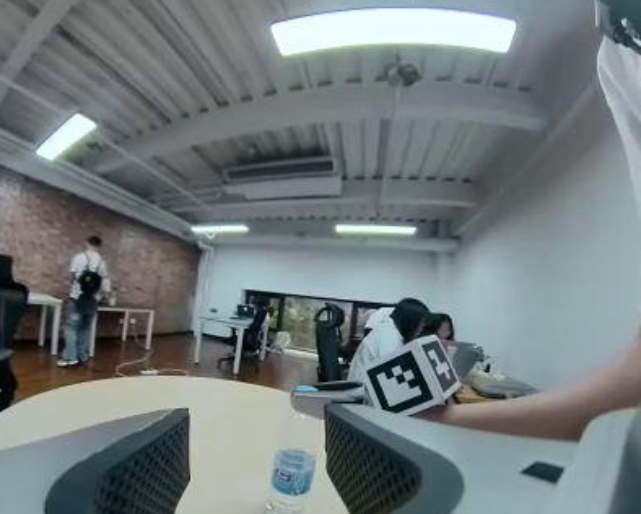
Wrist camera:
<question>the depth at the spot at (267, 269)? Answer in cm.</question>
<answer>554cm.</answer>
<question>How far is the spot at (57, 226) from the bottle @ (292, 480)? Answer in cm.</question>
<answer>432cm.</answer>
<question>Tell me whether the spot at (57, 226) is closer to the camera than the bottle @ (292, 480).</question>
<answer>No.</answer>
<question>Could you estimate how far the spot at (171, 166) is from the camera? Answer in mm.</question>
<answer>3243mm.</answer>
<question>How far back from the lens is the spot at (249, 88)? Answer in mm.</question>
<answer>2027mm.</answer>
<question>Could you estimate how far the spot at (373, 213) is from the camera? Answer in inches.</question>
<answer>192in.</answer>
